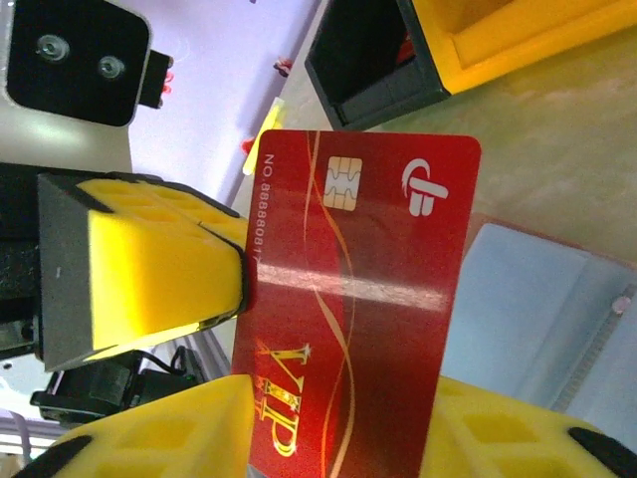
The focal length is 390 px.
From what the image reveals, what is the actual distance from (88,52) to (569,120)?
0.673 ft

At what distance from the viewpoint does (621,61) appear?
173 millimetres

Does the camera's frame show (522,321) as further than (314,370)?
Yes

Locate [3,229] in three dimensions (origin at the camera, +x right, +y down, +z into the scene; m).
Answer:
(-0.098, -0.003, 0.118)

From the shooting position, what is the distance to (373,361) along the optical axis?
0.08 meters

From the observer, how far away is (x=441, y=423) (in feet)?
0.22

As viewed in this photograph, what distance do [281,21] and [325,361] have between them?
2.680ft

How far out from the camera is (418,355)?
0.07 m

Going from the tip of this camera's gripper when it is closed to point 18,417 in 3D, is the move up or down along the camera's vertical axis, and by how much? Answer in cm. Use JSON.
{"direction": "down", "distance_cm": 25.7}

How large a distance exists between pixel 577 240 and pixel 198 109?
0.69 m

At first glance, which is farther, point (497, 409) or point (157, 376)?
point (157, 376)

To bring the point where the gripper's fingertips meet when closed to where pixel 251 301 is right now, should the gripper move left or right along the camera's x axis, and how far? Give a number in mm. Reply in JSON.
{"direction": "left", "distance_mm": 19}

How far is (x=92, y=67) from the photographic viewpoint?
0.13 m

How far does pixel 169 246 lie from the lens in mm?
91

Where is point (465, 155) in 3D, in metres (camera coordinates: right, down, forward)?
(0.025, -0.015, 0.067)

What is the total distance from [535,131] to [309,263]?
0.556 ft

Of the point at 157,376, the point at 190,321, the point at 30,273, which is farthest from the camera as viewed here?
the point at 157,376

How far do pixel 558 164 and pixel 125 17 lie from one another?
19.0cm

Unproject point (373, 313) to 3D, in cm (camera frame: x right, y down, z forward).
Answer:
(1.0, 1.4, 7.6)

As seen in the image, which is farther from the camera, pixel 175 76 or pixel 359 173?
pixel 175 76

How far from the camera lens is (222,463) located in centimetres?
6.8

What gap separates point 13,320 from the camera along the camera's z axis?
5.08 inches

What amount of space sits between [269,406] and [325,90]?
272 millimetres

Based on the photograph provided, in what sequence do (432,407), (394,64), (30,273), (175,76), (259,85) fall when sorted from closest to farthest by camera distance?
(432,407), (30,273), (394,64), (175,76), (259,85)

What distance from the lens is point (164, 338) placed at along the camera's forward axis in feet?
0.32

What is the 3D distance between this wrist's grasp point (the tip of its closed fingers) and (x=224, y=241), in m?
0.05

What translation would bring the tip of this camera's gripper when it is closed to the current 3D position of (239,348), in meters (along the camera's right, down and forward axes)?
(-0.022, -0.009, 0.005)
